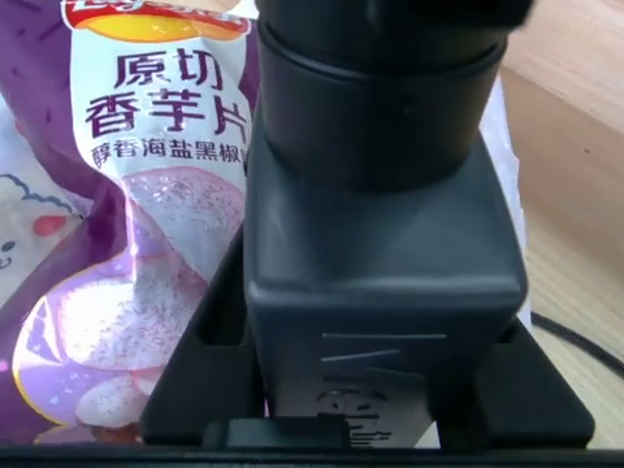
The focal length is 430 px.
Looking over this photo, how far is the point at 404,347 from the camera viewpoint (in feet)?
0.210

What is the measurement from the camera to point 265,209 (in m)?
0.061

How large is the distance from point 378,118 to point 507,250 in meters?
0.026

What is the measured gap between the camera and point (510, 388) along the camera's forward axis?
74 millimetres

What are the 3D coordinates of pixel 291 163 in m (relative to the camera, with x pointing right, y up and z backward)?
(-0.003, 0.011, -0.063)

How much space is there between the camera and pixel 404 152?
5.7cm

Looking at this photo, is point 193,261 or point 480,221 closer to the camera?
point 480,221

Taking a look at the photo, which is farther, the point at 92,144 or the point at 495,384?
the point at 92,144

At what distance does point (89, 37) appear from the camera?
0.449 ft

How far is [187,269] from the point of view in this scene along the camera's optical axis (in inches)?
4.77

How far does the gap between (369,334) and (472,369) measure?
0.073 feet

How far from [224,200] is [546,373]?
0.301ft

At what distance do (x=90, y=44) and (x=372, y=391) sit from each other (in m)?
0.136

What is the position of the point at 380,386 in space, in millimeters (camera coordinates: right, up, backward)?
(12, -27, -75)

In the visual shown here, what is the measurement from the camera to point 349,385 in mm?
74

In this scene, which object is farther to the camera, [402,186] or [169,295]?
[169,295]

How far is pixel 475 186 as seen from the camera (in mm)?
64

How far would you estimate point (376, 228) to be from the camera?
2.35 inches

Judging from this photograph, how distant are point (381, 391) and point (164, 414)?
0.123 feet

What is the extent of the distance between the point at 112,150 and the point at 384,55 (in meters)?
0.098

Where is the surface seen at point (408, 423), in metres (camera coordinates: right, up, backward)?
(0.020, -0.040, -0.090)
